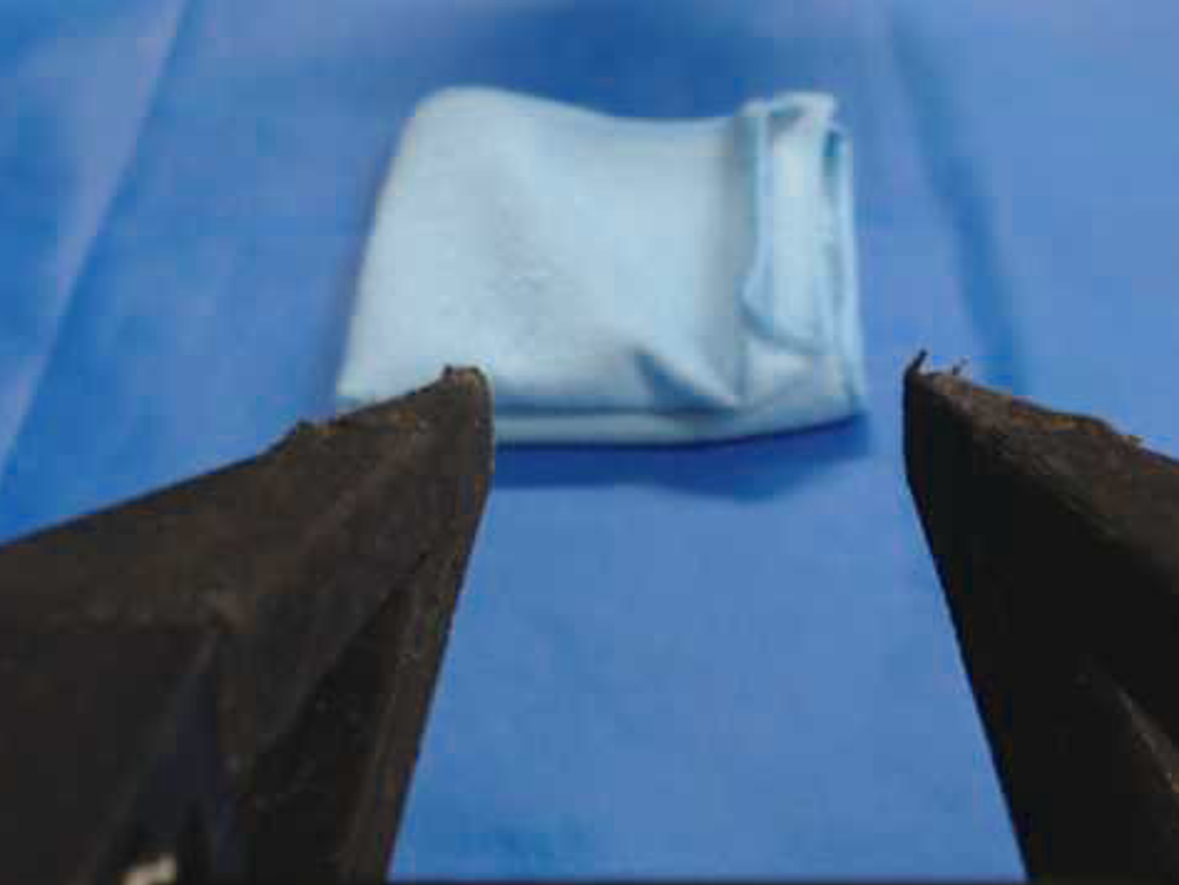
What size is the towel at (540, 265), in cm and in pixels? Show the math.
Physical span ~ 14.4 cm
Edges: (364, 265), (854, 265)
Span in the image = 854 - 364 = 490 px
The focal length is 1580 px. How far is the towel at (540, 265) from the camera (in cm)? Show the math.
Depth = focal length * physical span / span in the image = 1580 * 14.4 / 490 = 46.4 cm
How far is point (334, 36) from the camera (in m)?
0.597
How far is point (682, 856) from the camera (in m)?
0.346
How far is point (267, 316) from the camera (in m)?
0.481
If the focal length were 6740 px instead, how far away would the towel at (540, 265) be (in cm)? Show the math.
Depth = focal length * physical span / span in the image = 6740 * 14.4 / 490 = 198.1 cm
